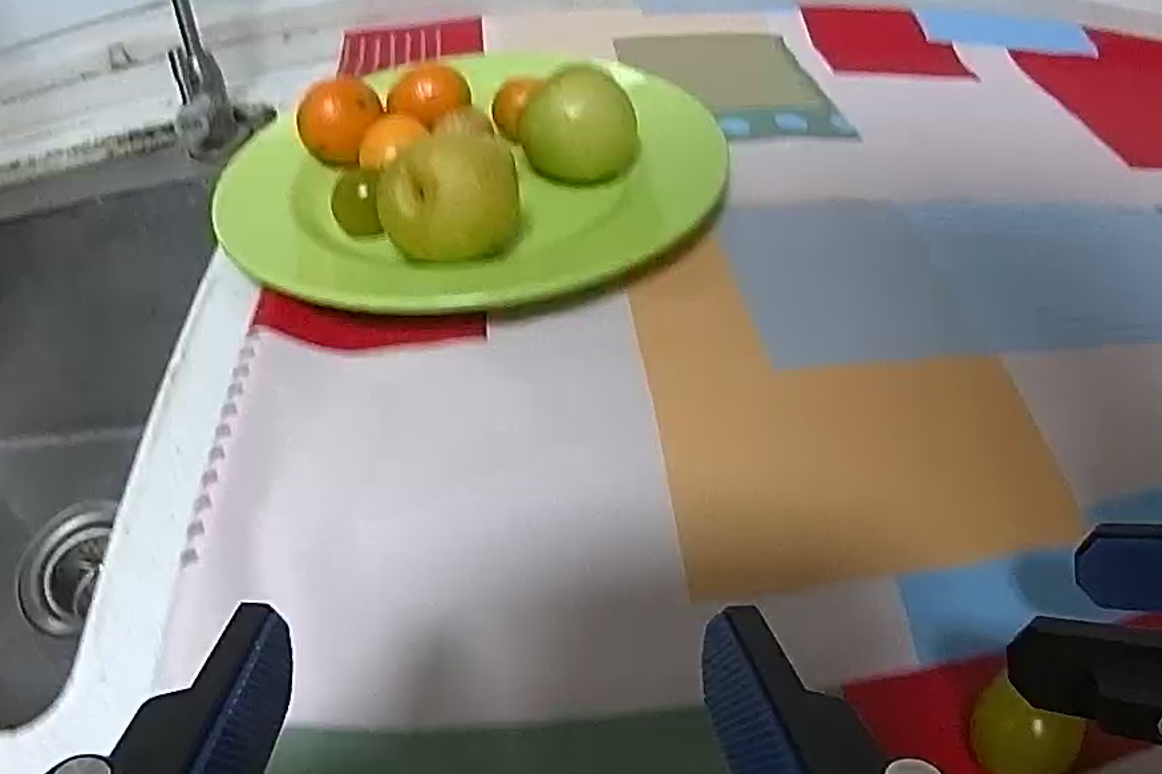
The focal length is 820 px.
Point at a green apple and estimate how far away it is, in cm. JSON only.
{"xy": [575, 122], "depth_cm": 30.9}
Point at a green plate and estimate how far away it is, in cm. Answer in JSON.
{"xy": [583, 236], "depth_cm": 30.0}
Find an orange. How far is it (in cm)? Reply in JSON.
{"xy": [332, 117], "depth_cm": 34.3}
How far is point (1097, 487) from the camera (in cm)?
20.4
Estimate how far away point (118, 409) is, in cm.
55.4
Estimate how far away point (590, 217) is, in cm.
31.6
